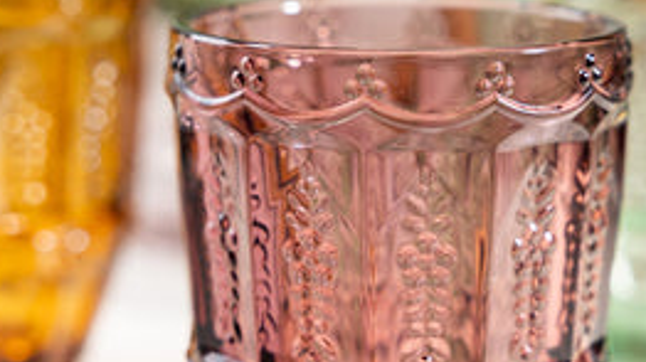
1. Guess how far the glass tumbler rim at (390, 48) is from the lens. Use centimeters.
45.3
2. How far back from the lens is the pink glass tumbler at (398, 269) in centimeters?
40.0
